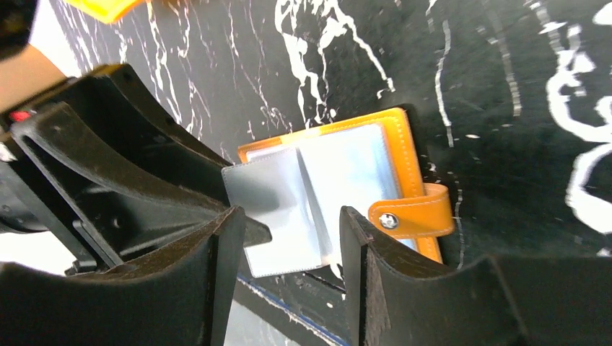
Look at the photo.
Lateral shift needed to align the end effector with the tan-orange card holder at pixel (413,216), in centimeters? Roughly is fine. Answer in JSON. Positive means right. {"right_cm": 6}
